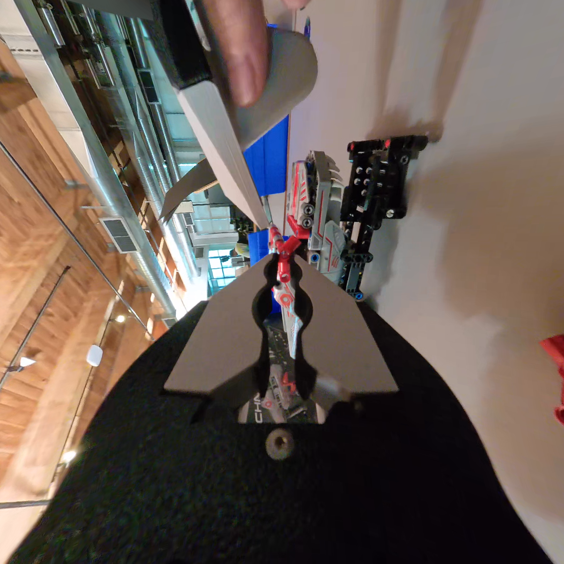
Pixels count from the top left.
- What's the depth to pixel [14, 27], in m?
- About 2.103 metres.
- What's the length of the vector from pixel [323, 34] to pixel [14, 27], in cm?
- About 363.0 centimetres.
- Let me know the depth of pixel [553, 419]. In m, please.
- About 0.091 metres.
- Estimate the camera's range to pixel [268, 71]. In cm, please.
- About 9.7 centimetres.
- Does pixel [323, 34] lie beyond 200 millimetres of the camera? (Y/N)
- Y.
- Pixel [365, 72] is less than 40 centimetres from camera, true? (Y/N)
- Y.
